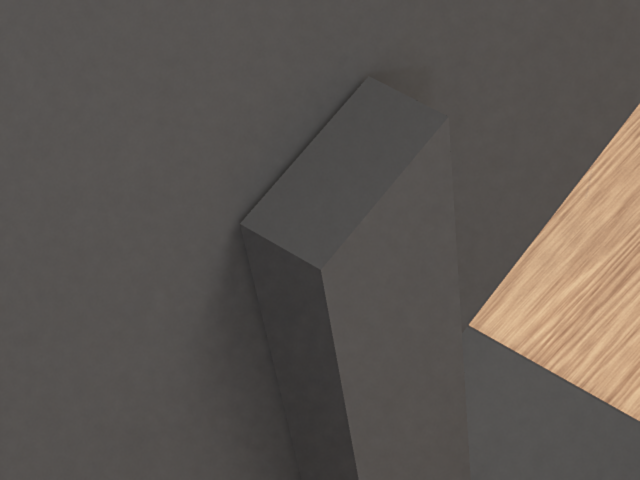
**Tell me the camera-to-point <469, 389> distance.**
Approximately 70.9 centimetres.

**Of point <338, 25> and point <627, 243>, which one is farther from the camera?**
Point <627, 243> is the more distant one.

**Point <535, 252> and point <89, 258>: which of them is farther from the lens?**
Point <535, 252> is the farther one.

